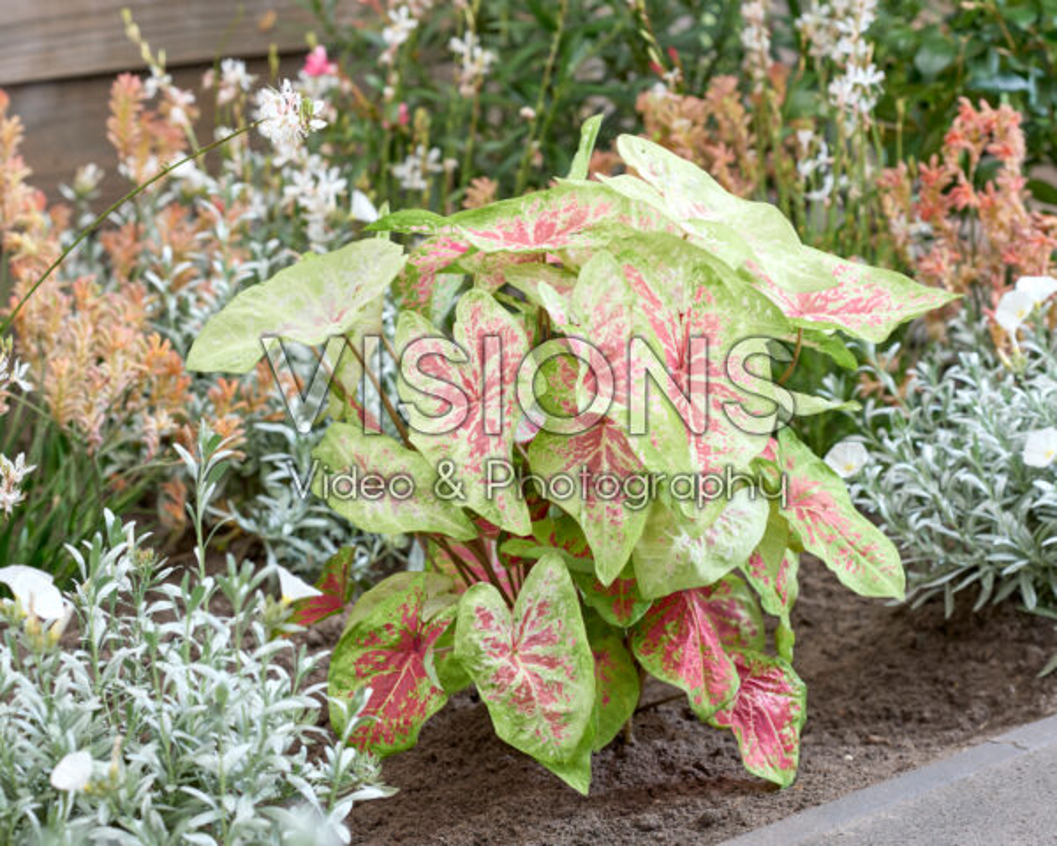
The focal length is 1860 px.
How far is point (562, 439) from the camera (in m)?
1.18
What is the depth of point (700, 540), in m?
1.17
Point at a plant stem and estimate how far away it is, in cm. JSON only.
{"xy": [384, 399], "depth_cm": 121.3}
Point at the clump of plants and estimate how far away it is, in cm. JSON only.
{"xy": [591, 406], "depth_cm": 112.4}
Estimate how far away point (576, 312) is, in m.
1.14
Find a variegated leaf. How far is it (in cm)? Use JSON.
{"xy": [779, 252], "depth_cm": 119.1}
